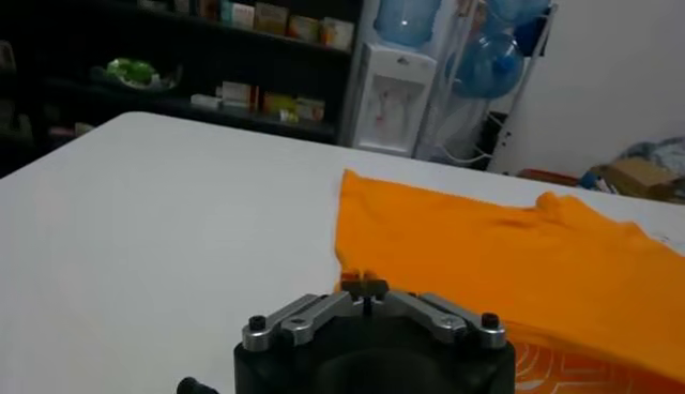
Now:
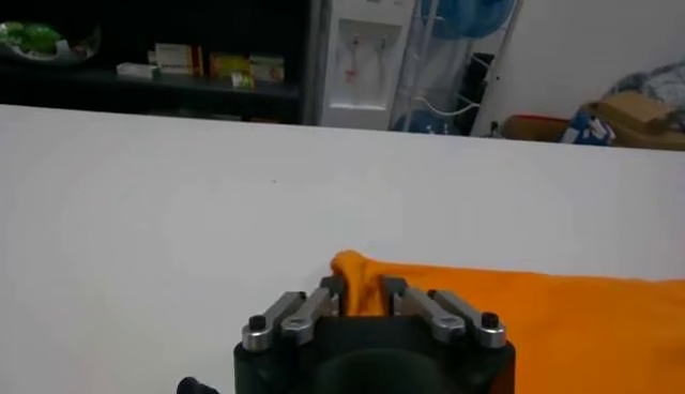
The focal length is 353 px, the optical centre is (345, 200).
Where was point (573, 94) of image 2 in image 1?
[583, 156]
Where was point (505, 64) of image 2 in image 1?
[517, 124]
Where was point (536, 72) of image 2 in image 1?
[548, 133]
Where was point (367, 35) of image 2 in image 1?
[396, 90]
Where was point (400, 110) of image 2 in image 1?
[420, 155]
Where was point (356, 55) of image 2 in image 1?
[385, 105]
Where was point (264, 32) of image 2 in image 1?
[311, 80]
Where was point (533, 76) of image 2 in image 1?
[545, 136]
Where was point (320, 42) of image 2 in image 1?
[356, 91]
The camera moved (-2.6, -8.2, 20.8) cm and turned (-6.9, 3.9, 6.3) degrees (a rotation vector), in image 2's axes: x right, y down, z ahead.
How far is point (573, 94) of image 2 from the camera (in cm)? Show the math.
Same point in image 1: (583, 156)
Lens distortion: small
With the camera's turn undone = (583, 156) rotated by (6.9, -3.9, -6.3) degrees = (547, 90)
Parallax in x = 547 - 573 = -26 px
Pixels from centre = 547 - 345 = 202 px
Depth = (focal length × move right - pixels from centre × move ahead) / parallax = (353 × (-2.6) - 202 × 20.8) / (-26) = (-917.8 - 4201.6) / (-26) = -5119.4 / (-26) = 196.9 cm
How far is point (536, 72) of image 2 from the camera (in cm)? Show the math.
Same point in image 1: (548, 133)
Lens distortion: small
With the camera's turn undone = (548, 133) rotated by (6.9, -3.9, -6.3) degrees = (513, 70)
Parallax in x = 513 - 536 = -23 px
Pixels from centre = 513 - 345 = 168 px
Depth = (focal length × move right - pixels from centre × move ahead) / parallax = (353 × (-2.6) - 168 × 20.8) / (-23) = (-917.8 - 3494.4) / (-23) = -4412.2 / (-23) = 191.8 cm
